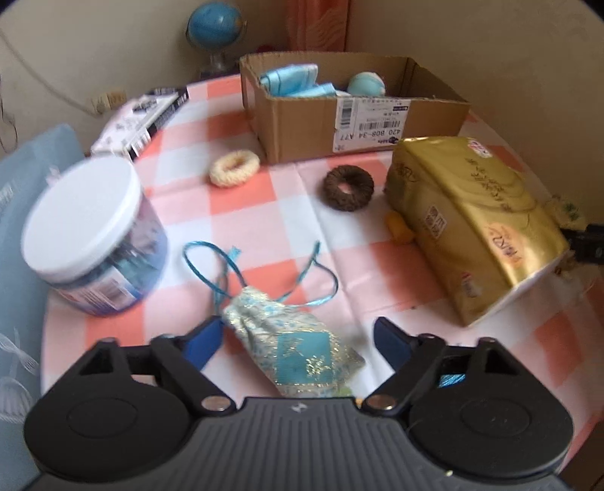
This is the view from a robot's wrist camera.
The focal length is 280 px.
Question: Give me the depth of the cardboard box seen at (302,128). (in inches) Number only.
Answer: 8.5

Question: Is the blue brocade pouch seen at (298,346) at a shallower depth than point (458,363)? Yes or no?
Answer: no

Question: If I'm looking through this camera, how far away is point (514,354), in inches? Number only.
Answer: 5.9

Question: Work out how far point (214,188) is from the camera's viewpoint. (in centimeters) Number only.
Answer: 23.4

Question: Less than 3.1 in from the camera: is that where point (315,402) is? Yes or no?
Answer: yes

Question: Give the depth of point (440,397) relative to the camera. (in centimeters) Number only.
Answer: 5.6

